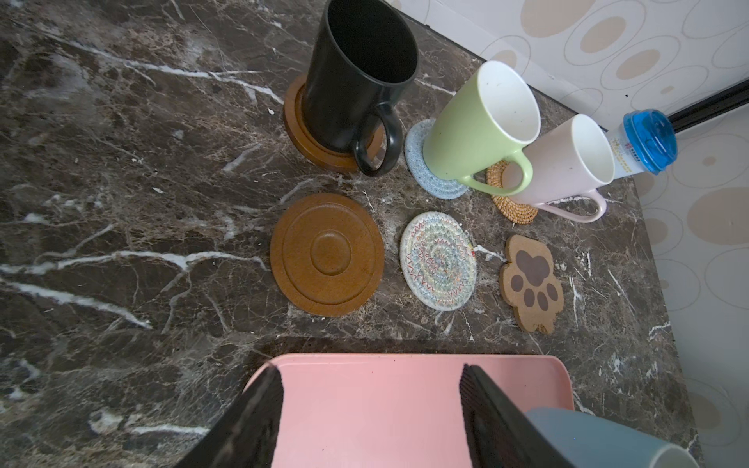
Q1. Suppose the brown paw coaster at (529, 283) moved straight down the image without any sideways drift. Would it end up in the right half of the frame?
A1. Yes.

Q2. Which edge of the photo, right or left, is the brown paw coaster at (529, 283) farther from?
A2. Left.

